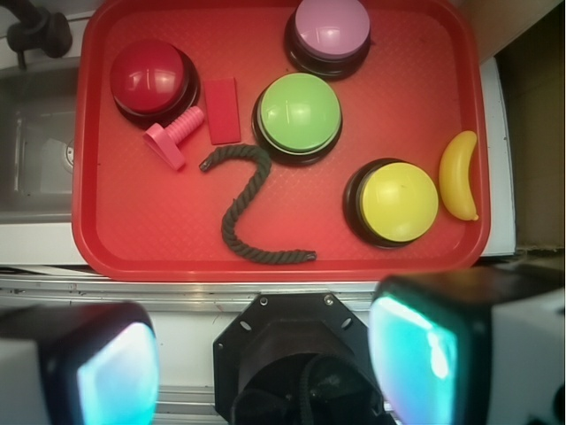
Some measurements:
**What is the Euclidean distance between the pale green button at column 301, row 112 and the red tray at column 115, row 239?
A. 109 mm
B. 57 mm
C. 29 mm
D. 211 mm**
D

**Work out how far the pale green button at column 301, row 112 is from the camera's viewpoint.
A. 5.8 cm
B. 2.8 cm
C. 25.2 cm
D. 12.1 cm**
C

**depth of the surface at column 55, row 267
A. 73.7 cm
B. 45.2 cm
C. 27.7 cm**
C

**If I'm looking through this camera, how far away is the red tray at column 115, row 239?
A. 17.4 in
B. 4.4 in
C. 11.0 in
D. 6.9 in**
C

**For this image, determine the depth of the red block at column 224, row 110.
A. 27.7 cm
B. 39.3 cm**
A

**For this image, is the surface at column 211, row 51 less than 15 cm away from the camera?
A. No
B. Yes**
A

